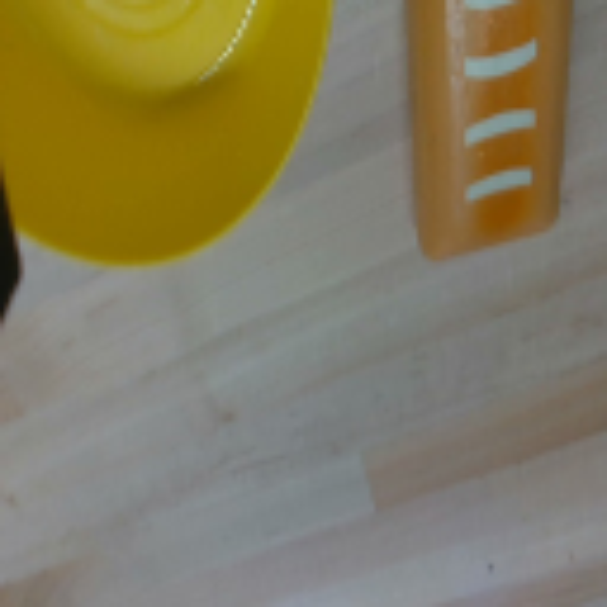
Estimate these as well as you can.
Query: In this image, which is closer: the surface at <101, 135> or the surface at <154, 566>?
Result: surface at <101, 135>
Query: Identify the one closer to the camera: the surface at <16, 519> or the surface at <244, 272>.
Result: surface at <244, 272>
Query: From the surface at <101, 135>, how far is the surface at <149, 509>? I need it in cm.
Result: 15.2
